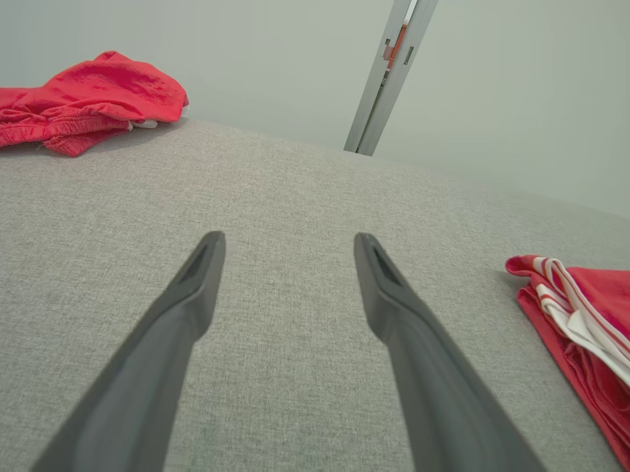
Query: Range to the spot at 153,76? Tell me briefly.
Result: Maybe 35.3 cm.
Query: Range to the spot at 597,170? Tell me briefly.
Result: Maybe 87.8 cm.
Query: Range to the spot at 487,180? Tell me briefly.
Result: Maybe 87.1 cm.
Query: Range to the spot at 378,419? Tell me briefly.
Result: Maybe 18.4 cm.
